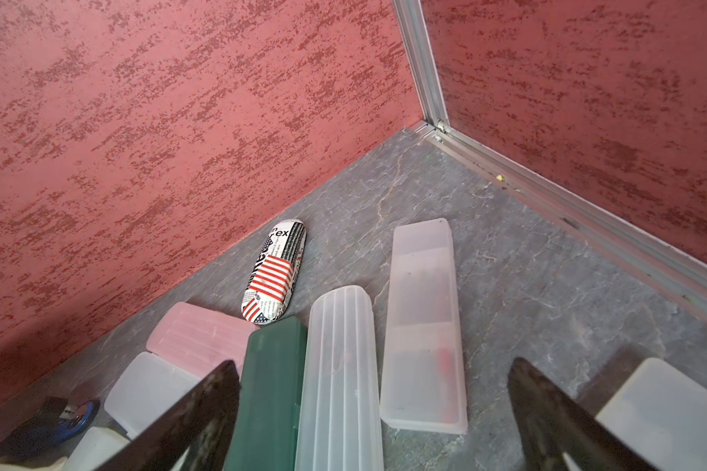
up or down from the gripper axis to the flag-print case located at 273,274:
down
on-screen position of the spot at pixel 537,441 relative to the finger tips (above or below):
below
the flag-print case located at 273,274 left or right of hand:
left
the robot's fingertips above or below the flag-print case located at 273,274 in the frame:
below
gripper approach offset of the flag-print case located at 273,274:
24.6 cm
